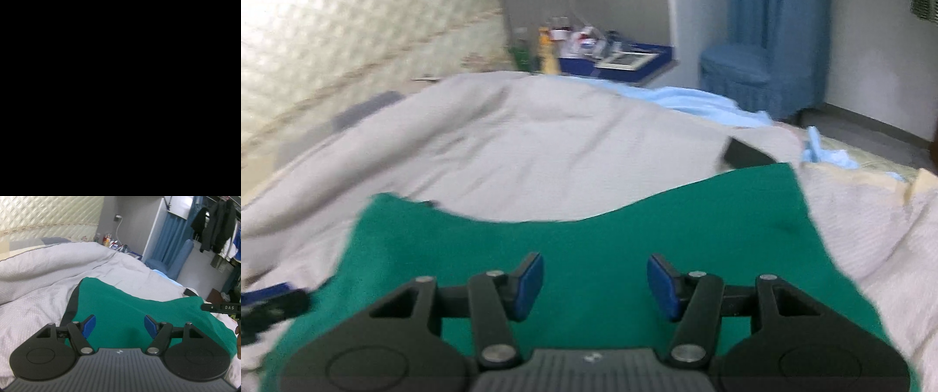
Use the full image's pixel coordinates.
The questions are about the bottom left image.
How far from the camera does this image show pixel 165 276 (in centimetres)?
75.6

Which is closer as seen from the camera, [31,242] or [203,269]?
[31,242]

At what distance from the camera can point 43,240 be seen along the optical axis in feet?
1.299

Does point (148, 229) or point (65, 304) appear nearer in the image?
point (65, 304)

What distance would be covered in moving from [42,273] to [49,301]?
0.106 metres

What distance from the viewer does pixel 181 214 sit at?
4.308 ft

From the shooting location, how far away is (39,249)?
0.979ft

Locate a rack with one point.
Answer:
[215,226]

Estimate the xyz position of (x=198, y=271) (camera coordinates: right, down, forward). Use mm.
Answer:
(1411, -355, 1663)

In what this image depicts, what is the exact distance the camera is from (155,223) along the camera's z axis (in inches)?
40.76

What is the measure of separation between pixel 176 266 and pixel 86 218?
112.7 cm

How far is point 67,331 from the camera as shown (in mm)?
83

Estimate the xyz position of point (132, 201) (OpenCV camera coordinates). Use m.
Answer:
(0.137, -1.042, 0.995)

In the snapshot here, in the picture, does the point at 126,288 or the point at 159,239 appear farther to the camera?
the point at 159,239

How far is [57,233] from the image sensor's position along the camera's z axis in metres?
0.585

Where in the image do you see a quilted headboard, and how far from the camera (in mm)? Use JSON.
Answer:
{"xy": [45, 215], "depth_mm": 428}

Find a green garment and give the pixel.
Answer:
(120,307)

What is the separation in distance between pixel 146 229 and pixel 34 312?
125.9 centimetres

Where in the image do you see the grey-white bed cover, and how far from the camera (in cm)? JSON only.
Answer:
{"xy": [45, 280], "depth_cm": 29.4}

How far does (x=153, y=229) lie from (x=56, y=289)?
3.883ft

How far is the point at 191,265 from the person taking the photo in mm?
1680
